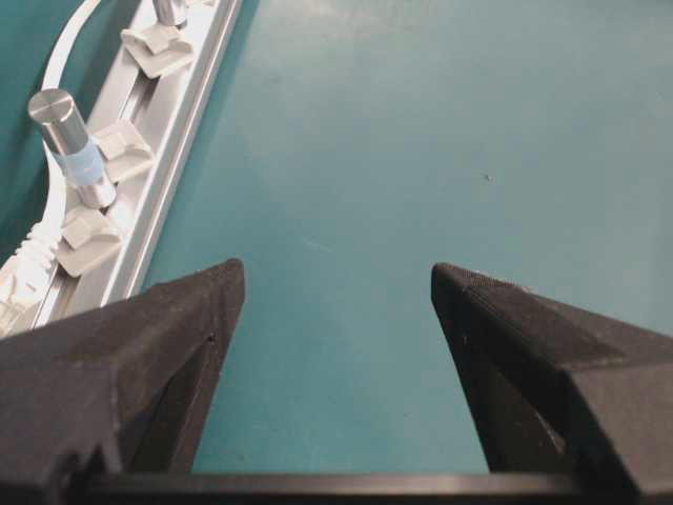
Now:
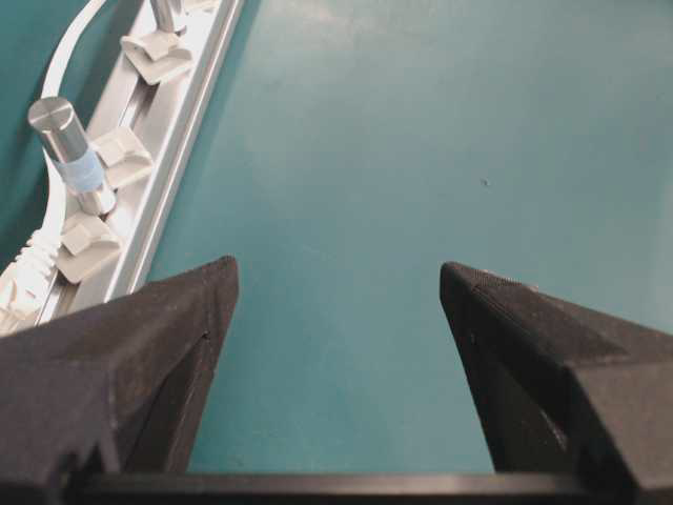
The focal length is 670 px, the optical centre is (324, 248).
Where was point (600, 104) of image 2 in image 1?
[602, 99]
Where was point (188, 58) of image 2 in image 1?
[189, 51]
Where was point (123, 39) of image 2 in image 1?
[124, 32]
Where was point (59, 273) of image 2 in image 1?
[59, 266]
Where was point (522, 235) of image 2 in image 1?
[523, 229]
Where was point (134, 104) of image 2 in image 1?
[134, 98]
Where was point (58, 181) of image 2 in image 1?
[58, 173]
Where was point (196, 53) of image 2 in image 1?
[196, 46]
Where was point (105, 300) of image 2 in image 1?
[106, 294]
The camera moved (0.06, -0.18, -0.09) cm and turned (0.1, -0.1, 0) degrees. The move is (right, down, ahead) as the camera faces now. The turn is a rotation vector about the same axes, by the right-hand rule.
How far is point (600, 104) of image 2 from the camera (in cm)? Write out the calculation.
Match in image 1: (602, 99)
Lens distortion: small
Corrected for the turn = (602, 99) rotated by (-0.1, 0.1, 0) degrees = (603, 100)
Shift in y = 100 - 104 = -4 px, too small to triangulate
Estimated depth: about 28.9 cm
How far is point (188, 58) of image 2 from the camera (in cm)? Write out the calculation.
Match in image 1: (189, 51)
Lens distortion: small
Corrected for the turn = (189, 51) rotated by (-0.1, 0.1, 0) degrees = (190, 52)
Shift in y = 52 - 58 = -6 px, too small to triangulate
Estimated depth: about 24.2 cm
